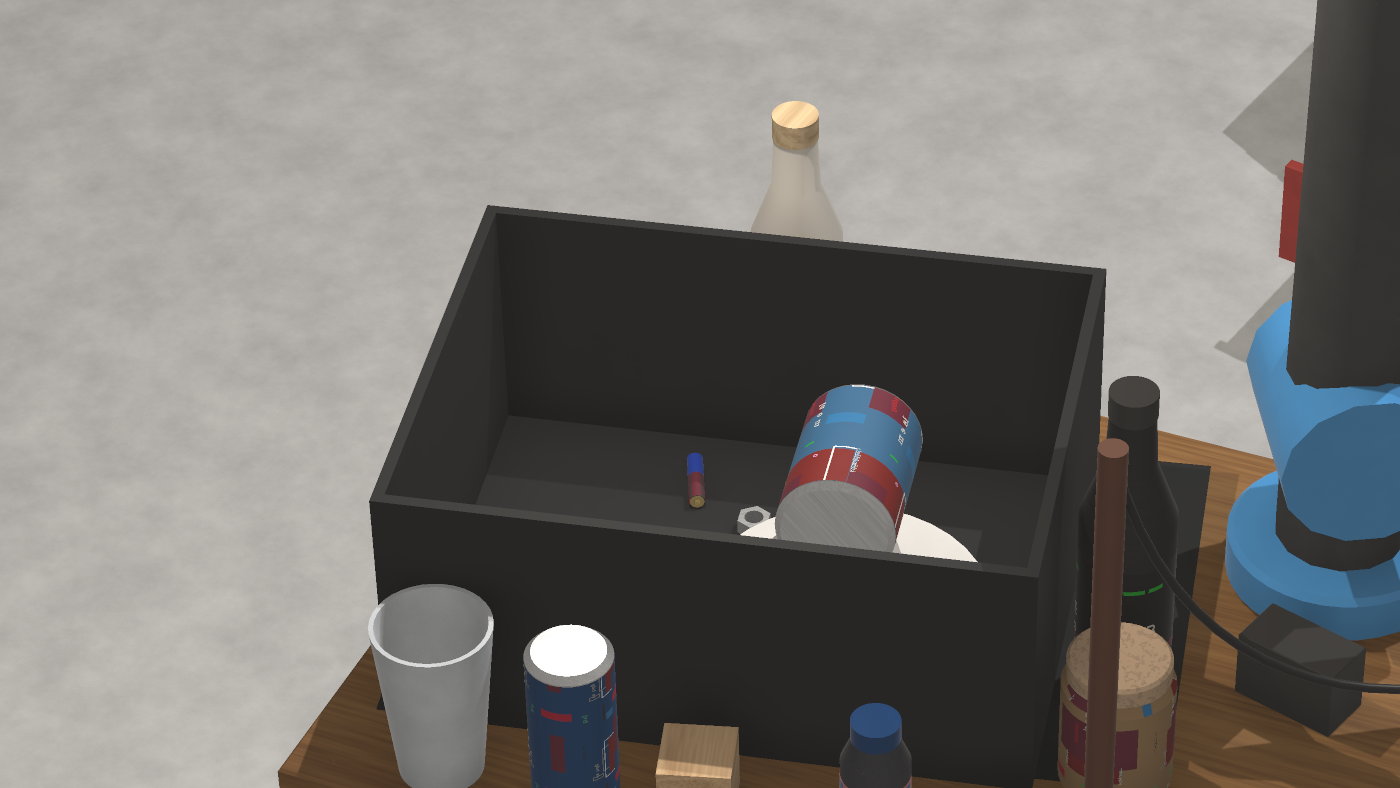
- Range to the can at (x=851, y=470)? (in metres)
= 2.76
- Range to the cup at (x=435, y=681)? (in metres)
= 2.71
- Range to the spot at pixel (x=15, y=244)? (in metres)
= 4.49
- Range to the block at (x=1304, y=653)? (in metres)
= 2.79
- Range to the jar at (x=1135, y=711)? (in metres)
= 2.70
